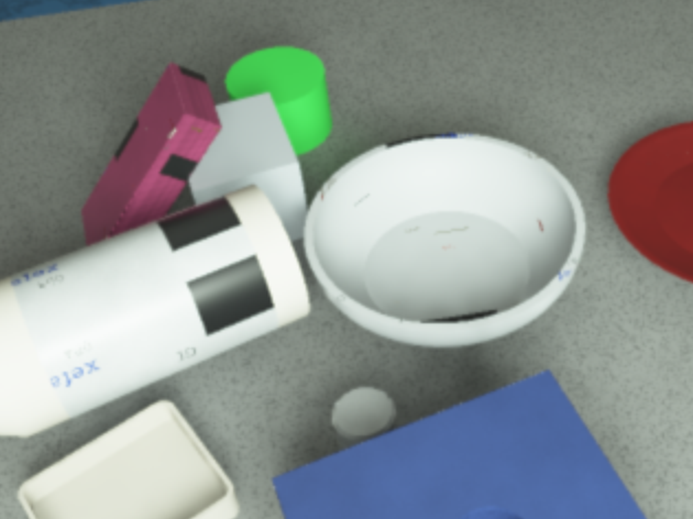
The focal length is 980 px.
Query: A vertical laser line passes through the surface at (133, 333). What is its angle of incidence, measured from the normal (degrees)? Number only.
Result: 61
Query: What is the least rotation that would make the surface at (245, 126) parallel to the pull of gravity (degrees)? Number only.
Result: 90
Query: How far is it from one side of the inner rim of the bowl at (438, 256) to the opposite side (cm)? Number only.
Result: 12.3
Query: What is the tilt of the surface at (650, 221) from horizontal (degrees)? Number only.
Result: 16
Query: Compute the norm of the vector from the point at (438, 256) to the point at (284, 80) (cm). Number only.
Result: 14.1
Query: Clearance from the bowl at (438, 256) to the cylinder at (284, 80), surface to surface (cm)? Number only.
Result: 6.1
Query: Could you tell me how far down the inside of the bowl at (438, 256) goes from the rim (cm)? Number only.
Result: 3.2
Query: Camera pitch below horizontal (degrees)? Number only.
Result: 46
